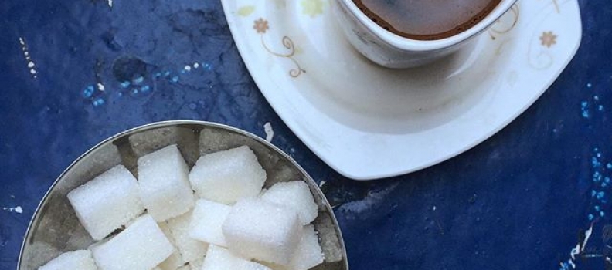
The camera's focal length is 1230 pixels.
the white sugar cube at pixel (x=263, y=231) width, estimated (inches): 0.8
the white sugar cube at pixel (x=263, y=231) distance to camera (inches): 13.1
